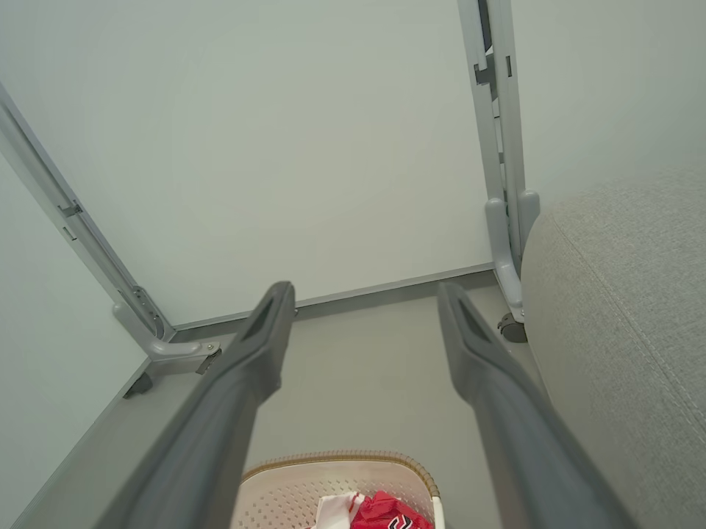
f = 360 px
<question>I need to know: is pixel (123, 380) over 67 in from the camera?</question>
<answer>no</answer>
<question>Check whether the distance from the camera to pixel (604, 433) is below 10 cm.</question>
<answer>no</answer>
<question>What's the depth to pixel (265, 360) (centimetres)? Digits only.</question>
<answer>8.5</answer>
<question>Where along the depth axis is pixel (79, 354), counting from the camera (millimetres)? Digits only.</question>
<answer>796</answer>
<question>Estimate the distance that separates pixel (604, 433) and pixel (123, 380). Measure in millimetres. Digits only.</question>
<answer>993</answer>
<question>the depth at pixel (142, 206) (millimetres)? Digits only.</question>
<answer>881</answer>
